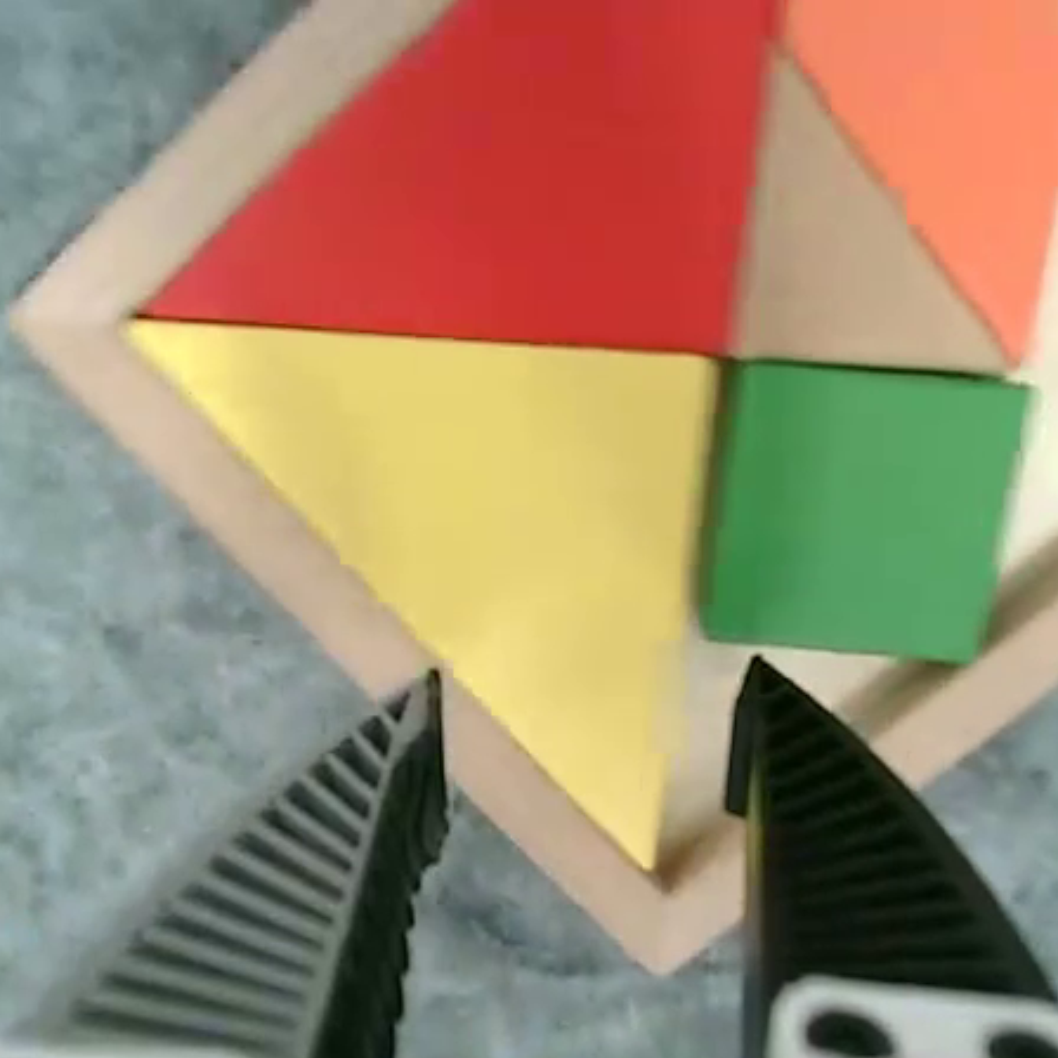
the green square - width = 3.7 centimetres
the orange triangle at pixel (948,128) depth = 12.2 centimetres
